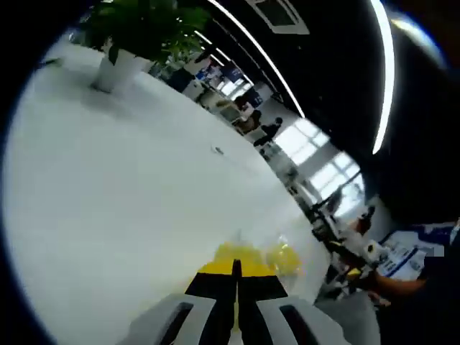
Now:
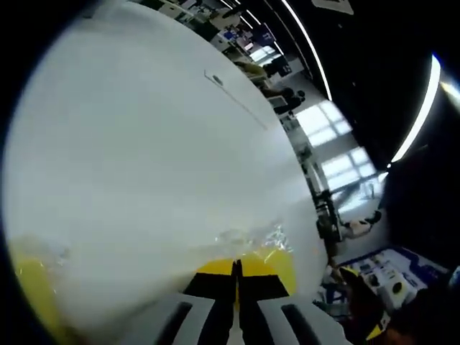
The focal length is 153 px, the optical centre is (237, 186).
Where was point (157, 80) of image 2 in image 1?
[200, 171]
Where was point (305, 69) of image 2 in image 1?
[275, 93]
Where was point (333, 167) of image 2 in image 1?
[320, 178]
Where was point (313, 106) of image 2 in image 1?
[289, 127]
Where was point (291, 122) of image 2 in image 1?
[272, 148]
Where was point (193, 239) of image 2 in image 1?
[248, 245]
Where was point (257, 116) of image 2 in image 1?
[249, 167]
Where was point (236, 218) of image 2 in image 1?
[259, 235]
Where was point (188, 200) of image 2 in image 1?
[241, 231]
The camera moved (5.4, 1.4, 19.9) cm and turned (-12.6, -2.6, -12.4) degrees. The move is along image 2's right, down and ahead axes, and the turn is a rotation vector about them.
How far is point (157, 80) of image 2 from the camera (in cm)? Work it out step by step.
Same point in image 1: (200, 171)
Lens distortion: too large to triangulate
Depth by eye ≈ 15.0 cm
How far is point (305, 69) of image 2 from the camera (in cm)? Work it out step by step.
Same point in image 1: (275, 93)
Lens distortion: too large to triangulate
Depth by eye ≈ 397.5 cm
